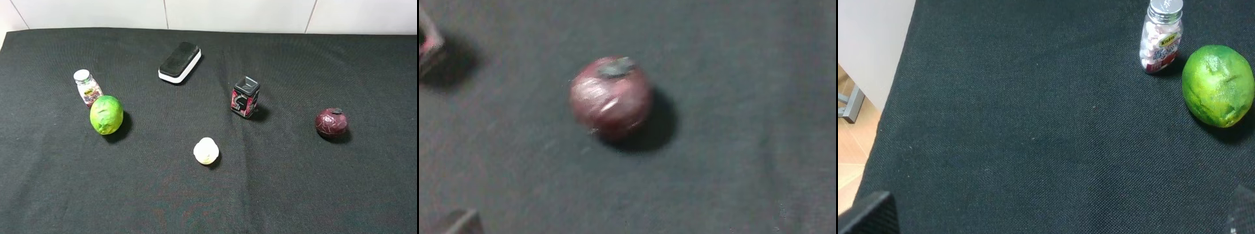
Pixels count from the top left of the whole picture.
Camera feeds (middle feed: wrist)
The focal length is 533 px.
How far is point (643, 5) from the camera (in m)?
0.46
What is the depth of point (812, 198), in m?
0.38
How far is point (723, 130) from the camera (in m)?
0.41
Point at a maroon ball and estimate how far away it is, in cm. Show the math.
Position in the image: (611, 97)
Endpoints: (586, 66), (637, 129)
Size in pixels = √((637 − 586)² + (129 − 66)²) = 81 px
Actual size ≈ 5.7 cm
Depth = focal length × actual size / size in pixels = 533 × 5.7 / 81 = 37.5 cm
